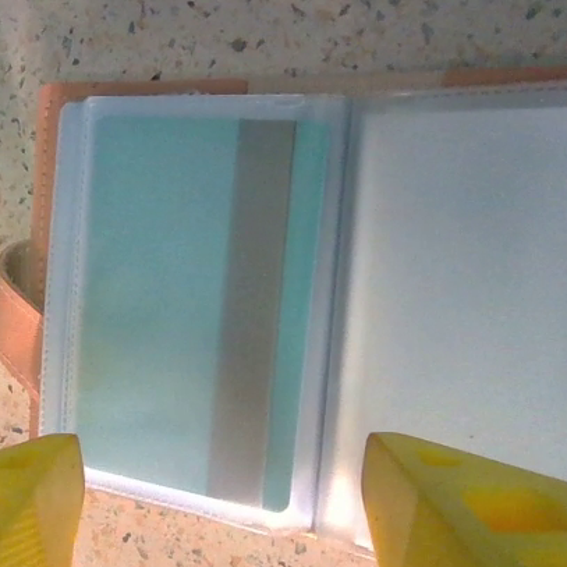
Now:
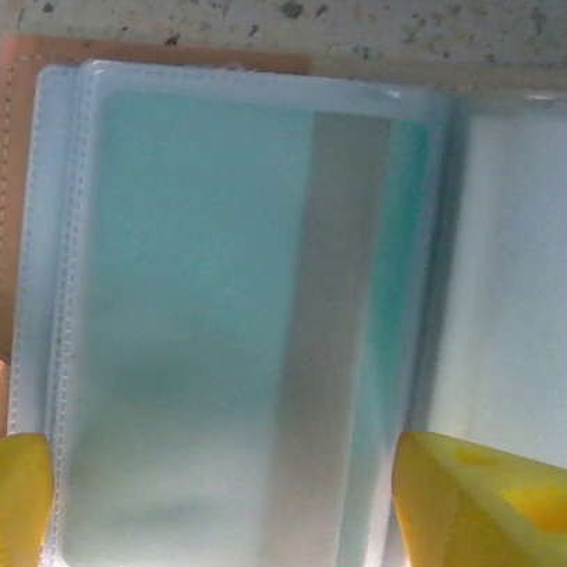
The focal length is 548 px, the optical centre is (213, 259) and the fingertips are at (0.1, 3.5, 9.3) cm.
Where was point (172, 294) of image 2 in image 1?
[144, 265]
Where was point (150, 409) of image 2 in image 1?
[132, 349]
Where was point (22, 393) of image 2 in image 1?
[50, 337]
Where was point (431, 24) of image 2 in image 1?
[342, 45]
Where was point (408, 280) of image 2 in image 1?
[317, 246]
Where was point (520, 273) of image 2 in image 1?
[403, 237]
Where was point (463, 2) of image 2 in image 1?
[366, 25]
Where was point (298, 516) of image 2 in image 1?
[236, 432]
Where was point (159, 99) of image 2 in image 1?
[131, 121]
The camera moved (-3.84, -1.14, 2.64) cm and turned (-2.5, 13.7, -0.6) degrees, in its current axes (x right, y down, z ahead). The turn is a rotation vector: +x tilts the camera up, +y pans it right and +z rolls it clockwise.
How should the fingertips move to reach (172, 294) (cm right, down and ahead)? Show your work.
In image 1: (144, 265)
Lens distortion: small
With the camera's turn undone = (144, 265) rotated by (2.5, -13.7, 0.6) degrees = (4, 239)
Shift in x = 4 − 172 = -168 px
Pixels from centre = 4 − 213 = -209 px
Depth = (focal length × move right − pixels from centre × move ahead) ÷ shift = (548 × (-3.84) − (-209) × 2.64) ÷ (-168) = (-2104.32 − (-551.76)) ÷ (-168) = -1552.56 ÷ (-168) = 9.2 cm
Right of the camera = (x − centre x) × depth ÷ focal length = (172 − 213) × 9.2 ÷ 548 = -0.7 cm
Down from the camera = (y − centre y) × depth ÷ focal length = (294 − 259) × 9.2 ÷ 548 = 0.6 cm
From the fingertips = (right, down, depth) − fingertips = (-0.7, 0.6, 9.2) − (0.1, 3.5, 9.3) = (-0.8, -2.9, -0.1) cm
Would the fingertips close on that exact spot? no
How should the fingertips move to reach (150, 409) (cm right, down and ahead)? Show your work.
In image 1: (132, 349)
Lens distortion: small
With the camera's turn undone = (132, 349) rotated by (2.5, -13.7, 0.6) degrees = (-10, 328)
Shift in x = -10 − 150 = -160 px
Pixels from centre = -10 − 213 = -223 px
Depth = (focal length × move right − pixels from centre × move ahead) ÷ shift = (548 × (-3.84) − (-223) × 2.64) ÷ (-160) = (-2104.32 − (-588.72)) ÷ (-160) = -1515.6 ÷ (-160) = 9.5 cm
Right of the camera = (x − centre x) × depth ÷ focal length = (150 − 213) × 9.5 ÷ 548 = -1.1 cm
Down from the camera = (y − centre y) × depth ÷ focal length = (409 − 259) × 9.5 ÷ 548 = 2.6 cm
From the fingertips = (right, down, depth) − fingertips = (-1.1, 2.6, 9.5) − (0.1, 3.5, 9.3) = (-1.2, -0.9, 0.2) cm
Would the fingertips close on that exact spot? yes
